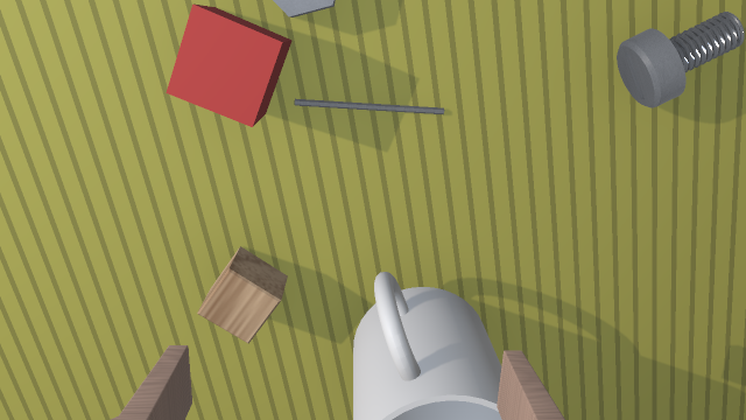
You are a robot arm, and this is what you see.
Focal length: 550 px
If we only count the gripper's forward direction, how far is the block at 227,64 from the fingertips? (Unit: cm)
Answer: 11.9
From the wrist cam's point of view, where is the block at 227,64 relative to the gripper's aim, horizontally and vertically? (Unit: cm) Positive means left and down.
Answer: +5.6, -8.7
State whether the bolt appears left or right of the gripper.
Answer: right
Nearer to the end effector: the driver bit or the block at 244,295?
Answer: block
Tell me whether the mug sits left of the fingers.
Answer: no
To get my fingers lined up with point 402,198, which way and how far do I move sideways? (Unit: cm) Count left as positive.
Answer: -3.0
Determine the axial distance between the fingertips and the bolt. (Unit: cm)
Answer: 12.6
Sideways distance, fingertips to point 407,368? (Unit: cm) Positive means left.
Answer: -2.6
